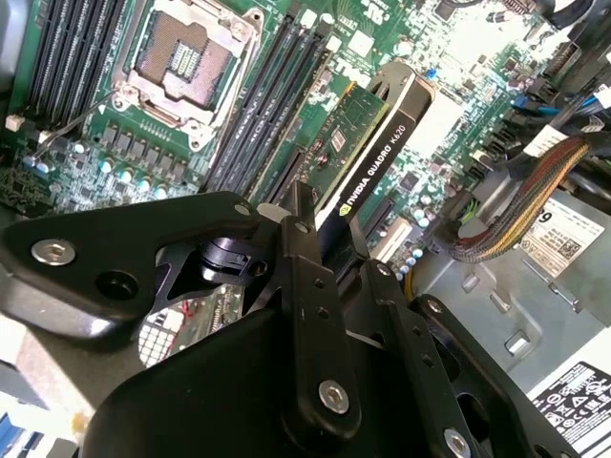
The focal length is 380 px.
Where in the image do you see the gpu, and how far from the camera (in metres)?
(371, 144), 0.125 metres

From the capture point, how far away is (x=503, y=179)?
27.5 centimetres

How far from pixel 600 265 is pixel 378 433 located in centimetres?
19.2

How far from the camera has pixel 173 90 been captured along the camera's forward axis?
25.2 centimetres

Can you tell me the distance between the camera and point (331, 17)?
23.9 cm

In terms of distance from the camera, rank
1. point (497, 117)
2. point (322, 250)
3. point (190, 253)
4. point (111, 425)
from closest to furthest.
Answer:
point (111, 425) < point (190, 253) < point (322, 250) < point (497, 117)

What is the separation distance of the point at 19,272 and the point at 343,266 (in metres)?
0.097

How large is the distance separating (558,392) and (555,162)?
0.127 metres

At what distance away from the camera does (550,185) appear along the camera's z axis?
218mm

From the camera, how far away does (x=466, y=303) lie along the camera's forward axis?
0.263m

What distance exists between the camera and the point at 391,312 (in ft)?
0.321

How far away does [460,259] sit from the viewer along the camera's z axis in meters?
0.242

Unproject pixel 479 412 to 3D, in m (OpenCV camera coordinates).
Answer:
(0.043, 0.046, 0.093)

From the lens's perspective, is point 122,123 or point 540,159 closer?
point 540,159

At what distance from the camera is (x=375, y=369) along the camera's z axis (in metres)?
0.083

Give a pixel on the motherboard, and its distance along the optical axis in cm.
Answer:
[85,152], 26.7 cm

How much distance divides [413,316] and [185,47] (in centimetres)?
22.4

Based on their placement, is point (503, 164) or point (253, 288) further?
point (503, 164)

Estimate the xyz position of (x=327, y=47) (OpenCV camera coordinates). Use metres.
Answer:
(0.015, -0.119, 0.247)
